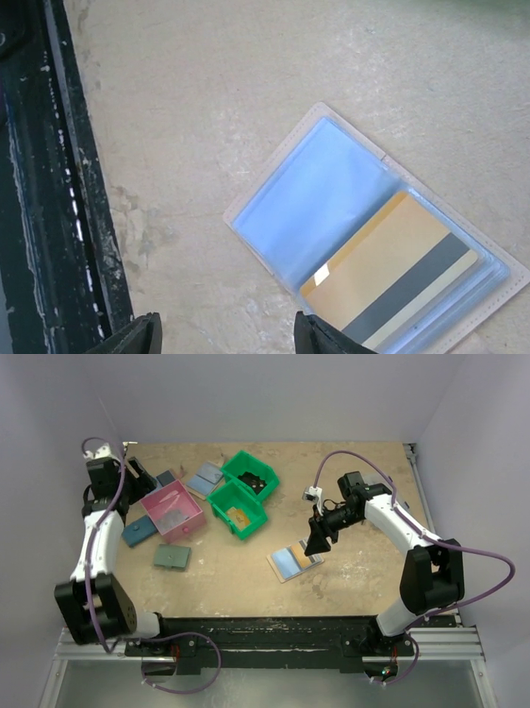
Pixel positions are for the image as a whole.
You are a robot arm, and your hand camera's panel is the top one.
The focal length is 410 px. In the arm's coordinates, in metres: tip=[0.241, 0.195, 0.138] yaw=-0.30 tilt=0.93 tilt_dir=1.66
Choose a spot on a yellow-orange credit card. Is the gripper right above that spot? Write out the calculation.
Yellow-orange credit card: at (386, 274)
Spot straight below the gripper: (320, 306)
Error right in the picture ≈ 0.043 m
Error up in the picture ≈ 0.020 m
Picture right, in the arm's axes = (cos(yaw), sin(yaw)) = (cos(-0.30), sin(-0.30)) = (0.955, -0.296)
Picture up, in the arm's axes = (-sin(yaw), cos(yaw)) = (0.296, 0.955)
Move = error right × picture right + error up × picture up = 0.043 × (0.955, -0.296) + 0.020 × (0.296, 0.955) = (0.047, 0.006) m
Goal = tip + move = (0.241, 0.195) + (0.047, 0.006) = (0.288, 0.201) m
Distance to move = √(0.047² + 0.006²) = 0.047 m
Lined up (within 0.02 m)? 0.047 ≥ 0.02, so no
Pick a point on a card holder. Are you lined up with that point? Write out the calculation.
Card holder: at (318, 193)
Spot straight below the gripper: (320, 306)
Error right in the picture ≈ 0.005 m
Error up in the picture ≈ 0.069 m
Picture right, in the arm's axes = (cos(yaw), sin(yaw)) = (cos(-0.30), sin(-0.30)) = (0.955, -0.296)
Picture up, in the arm's axes = (-sin(yaw), cos(yaw)) = (0.296, 0.955)
Move = error right × picture right + error up × picture up = 0.005 × (0.955, -0.296) + 0.069 × (0.296, 0.955) = (0.025, 0.064) m
Goal = tip + move = (0.241, 0.195) + (0.025, 0.064) = (0.266, 0.259) m
Distance to move = √(0.025² + 0.064²) = 0.069 m
Lined up (within 0.02 m)? 0.069 ≥ 0.02, so no
